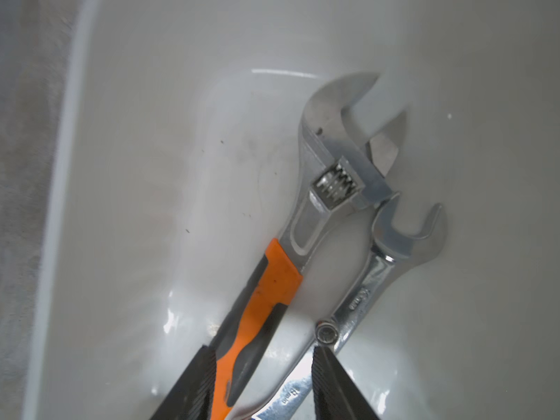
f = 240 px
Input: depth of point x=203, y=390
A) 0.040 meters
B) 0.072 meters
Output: B
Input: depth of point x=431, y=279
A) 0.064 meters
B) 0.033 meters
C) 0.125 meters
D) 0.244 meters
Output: C
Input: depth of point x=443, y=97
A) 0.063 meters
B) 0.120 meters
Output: B
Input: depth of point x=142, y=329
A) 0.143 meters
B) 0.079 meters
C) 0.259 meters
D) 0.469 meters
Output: A
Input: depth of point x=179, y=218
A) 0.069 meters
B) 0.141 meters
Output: B
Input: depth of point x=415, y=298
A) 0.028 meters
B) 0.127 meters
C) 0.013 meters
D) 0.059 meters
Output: B
